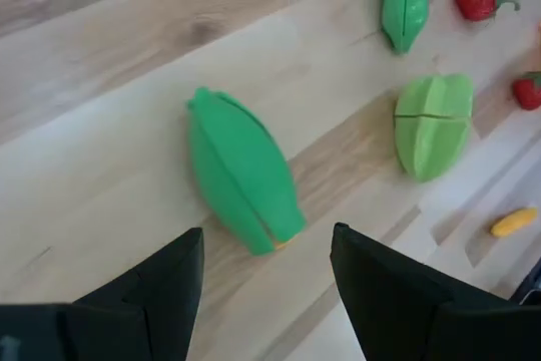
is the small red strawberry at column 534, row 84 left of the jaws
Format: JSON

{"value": false}

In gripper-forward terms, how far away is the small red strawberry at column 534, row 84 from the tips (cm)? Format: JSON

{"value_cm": 21.3}

